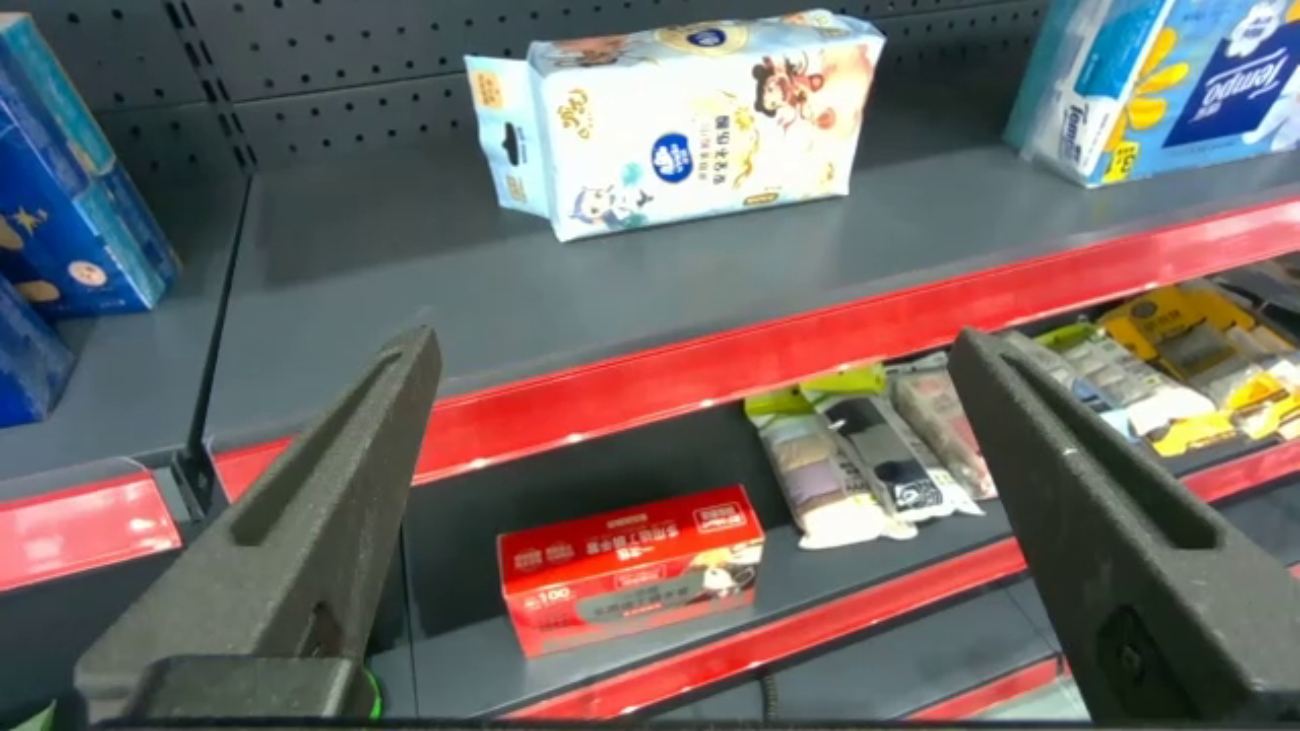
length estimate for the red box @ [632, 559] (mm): 232
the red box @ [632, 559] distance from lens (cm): 57
